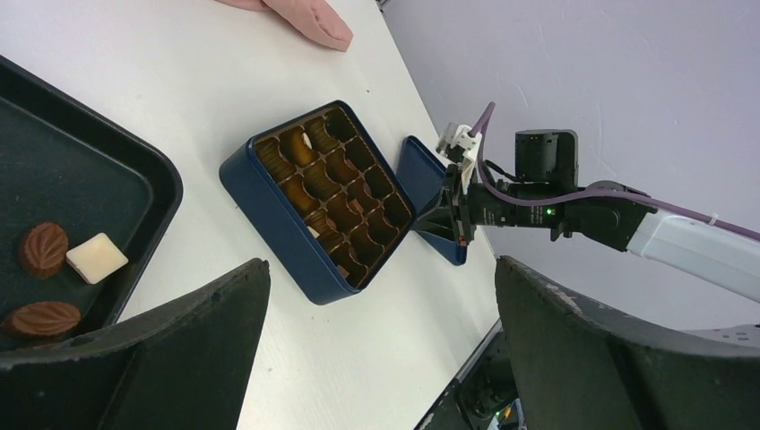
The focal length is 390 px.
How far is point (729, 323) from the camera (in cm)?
67.0
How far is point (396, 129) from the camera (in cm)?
67.1
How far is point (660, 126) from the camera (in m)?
0.661
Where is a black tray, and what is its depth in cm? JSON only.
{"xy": [88, 179], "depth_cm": 29.2}
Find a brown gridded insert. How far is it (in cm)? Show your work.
Location: (317, 159)
Endpoints: (294, 124), (385, 253)
Size in pixels = √((385 - 294)² + (253 - 124)²) = 158 px
Actual size ≈ 17.4 cm
Distance = focal length · actual size / size in pixels = 390 · 17.4 / 158 = 42.9 cm
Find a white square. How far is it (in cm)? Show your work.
Location: (96, 259)
Endpoints: (85, 242), (107, 275)
Size in pixels = √((107 - 85)² + (275 - 242)²) = 40 px
Actual size ≈ 2.7 cm
Distance = focal length · actual size / size in pixels = 390 · 2.7 / 40 = 26.3 cm
